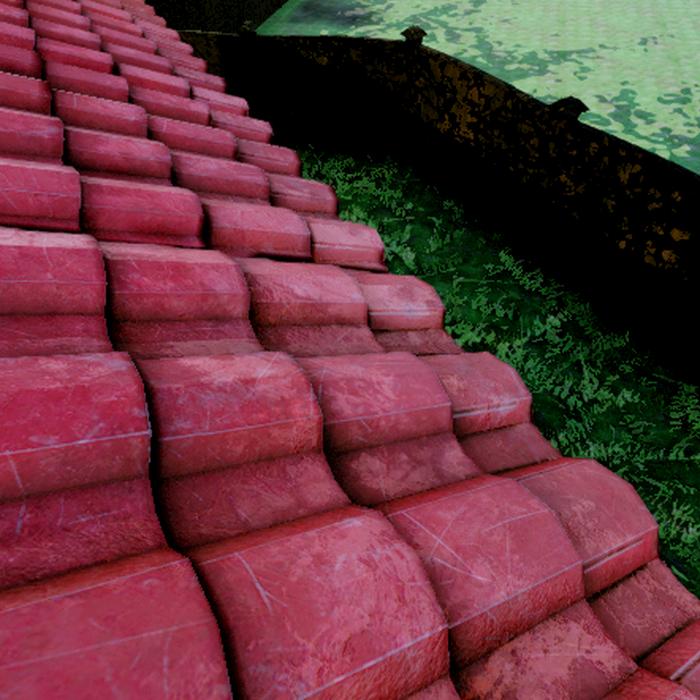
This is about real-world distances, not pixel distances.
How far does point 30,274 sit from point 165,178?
1150mm

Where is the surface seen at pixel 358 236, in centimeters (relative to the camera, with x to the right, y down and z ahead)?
(3, -60, 263)

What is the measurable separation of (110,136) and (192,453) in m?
1.73

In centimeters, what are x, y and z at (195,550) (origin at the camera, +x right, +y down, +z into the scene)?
(-32, 40, 104)

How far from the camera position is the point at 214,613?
90cm

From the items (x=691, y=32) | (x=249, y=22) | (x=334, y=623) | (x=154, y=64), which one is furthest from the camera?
(x=691, y=32)

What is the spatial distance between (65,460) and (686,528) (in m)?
6.30

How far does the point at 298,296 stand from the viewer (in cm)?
189

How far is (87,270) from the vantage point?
1385mm

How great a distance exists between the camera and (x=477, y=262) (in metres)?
8.25

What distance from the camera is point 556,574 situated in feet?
4.65

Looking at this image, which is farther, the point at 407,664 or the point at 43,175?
the point at 43,175

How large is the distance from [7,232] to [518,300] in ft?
23.7

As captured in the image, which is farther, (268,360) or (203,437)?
(268,360)

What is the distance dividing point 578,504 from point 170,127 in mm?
2619

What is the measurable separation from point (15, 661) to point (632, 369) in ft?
23.6

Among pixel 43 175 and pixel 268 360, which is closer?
pixel 268 360

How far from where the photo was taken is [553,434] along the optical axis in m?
6.34

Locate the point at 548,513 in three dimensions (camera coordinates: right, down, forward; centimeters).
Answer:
(53, 44, 153)

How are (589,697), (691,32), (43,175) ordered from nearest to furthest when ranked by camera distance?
1. (589,697)
2. (43,175)
3. (691,32)

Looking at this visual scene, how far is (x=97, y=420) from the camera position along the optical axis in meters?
1.05

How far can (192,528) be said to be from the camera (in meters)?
1.10

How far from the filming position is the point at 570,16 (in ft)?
49.7
